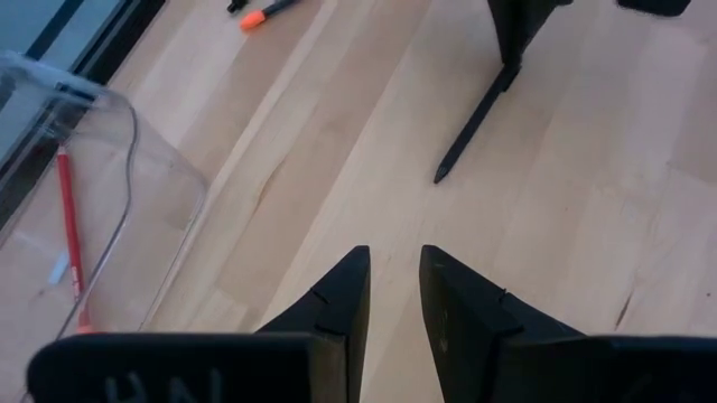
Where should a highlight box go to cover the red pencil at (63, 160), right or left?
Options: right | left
left
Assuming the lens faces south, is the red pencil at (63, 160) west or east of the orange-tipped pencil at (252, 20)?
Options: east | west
east
